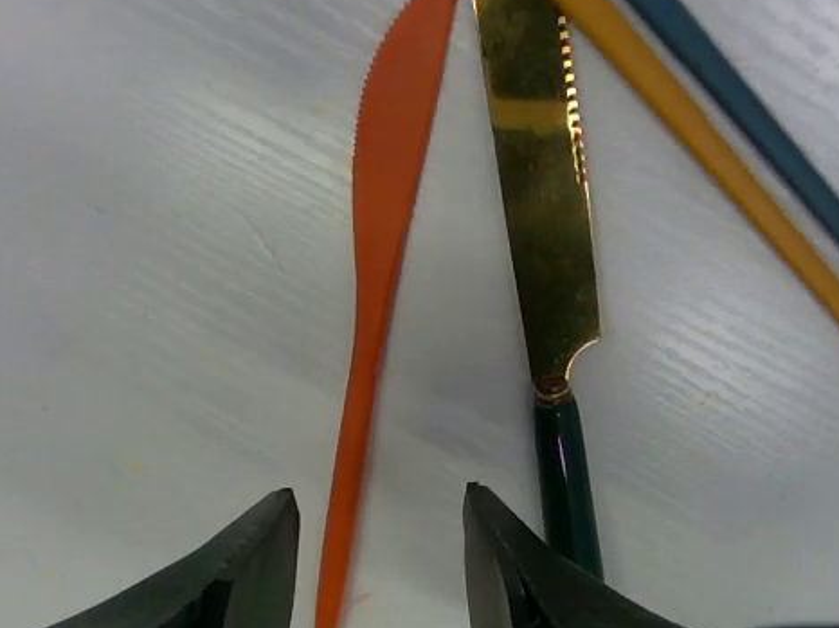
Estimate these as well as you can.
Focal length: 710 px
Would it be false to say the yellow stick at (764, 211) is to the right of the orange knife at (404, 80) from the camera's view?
no
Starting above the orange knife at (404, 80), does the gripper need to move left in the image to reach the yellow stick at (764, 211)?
no
